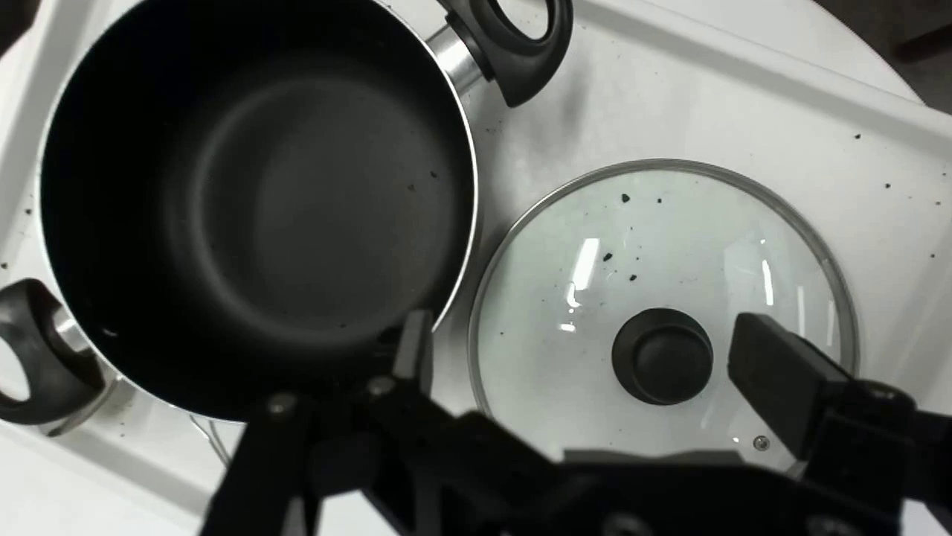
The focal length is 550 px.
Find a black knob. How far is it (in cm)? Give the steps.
Position in the image: (663, 361)
Opposite edges: (611, 350), (712, 362)
Apparent size = √((712 - 611)² + (362 - 350)²) = 102 px
Real size ≈ 6.3 cm
Distance = focal length × real size / apparent size = 550 × 6.3 / 102 = 34.0 cm
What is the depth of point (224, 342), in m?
0.385
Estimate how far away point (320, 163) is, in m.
0.397
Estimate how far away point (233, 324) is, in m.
0.399
